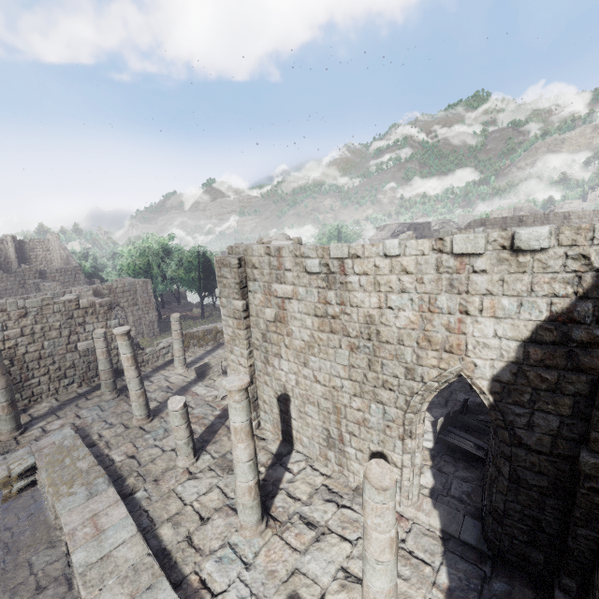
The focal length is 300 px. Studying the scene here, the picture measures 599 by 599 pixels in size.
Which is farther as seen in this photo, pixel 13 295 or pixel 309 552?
pixel 13 295

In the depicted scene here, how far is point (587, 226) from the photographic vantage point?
4668 mm

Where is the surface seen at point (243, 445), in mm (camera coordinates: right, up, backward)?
(-1275, -3355, -6859)

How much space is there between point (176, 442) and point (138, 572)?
3483 millimetres

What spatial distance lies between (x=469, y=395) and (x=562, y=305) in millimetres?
9140

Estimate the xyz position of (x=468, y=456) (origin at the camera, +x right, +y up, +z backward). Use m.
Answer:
(5.19, -4.82, -9.20)

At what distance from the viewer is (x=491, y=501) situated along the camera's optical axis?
21.0 ft

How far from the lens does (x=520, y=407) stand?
5629 millimetres

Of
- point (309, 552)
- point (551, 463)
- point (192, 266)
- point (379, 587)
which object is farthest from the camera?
point (192, 266)

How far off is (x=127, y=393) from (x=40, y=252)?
45098 mm

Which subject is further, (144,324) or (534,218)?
(534,218)

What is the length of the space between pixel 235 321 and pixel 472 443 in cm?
869

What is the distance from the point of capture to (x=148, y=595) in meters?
5.83

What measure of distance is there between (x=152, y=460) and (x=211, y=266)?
27.9m

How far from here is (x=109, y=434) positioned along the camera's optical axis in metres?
11.4

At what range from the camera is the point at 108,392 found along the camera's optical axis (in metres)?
14.1

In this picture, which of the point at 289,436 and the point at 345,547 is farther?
the point at 289,436

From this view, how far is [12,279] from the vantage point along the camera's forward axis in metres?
36.5

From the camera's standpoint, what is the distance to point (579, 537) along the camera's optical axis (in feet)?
16.7

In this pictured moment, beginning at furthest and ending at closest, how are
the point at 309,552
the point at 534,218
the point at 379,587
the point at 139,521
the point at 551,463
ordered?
the point at 534,218
the point at 139,521
the point at 309,552
the point at 551,463
the point at 379,587

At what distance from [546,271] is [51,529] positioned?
1293 centimetres

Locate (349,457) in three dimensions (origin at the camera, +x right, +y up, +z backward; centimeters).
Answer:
(146, -460, -873)

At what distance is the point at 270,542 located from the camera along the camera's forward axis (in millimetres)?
7109
